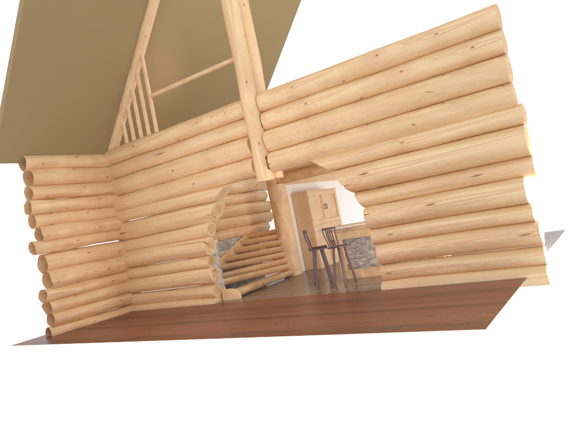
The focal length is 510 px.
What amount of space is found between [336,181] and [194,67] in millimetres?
6396

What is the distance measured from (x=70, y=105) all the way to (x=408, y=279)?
357 inches

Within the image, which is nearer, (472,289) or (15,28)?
(472,289)

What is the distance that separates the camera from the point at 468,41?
339 inches

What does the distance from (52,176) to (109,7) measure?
427 centimetres

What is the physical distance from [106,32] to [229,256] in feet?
22.0

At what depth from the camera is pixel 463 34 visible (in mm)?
8599

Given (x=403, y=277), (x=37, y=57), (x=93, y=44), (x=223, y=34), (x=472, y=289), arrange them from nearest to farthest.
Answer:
(x=472, y=289), (x=403, y=277), (x=37, y=57), (x=93, y=44), (x=223, y=34)

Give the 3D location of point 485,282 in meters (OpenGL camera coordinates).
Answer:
(3.23, -1.05, -8.54)

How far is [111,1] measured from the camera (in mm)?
11841

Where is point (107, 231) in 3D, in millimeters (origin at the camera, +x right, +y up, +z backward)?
(-5057, -319, -13819)

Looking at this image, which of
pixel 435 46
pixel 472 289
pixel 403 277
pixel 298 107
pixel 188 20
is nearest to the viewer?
pixel 472 289

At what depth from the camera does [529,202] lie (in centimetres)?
838

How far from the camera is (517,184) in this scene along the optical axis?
327 inches

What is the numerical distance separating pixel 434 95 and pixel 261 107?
3.83 meters

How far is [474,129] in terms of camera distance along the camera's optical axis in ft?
28.3

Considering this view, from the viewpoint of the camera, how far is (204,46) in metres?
14.8

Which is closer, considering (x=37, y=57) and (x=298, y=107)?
(x=298, y=107)

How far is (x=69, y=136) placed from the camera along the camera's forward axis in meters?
12.9

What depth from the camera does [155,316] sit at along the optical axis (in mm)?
12104

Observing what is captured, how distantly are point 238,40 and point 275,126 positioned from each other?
2029 millimetres

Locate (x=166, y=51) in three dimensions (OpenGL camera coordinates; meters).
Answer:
(-3.45, 4.59, -13.83)

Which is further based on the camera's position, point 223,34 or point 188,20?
point 223,34
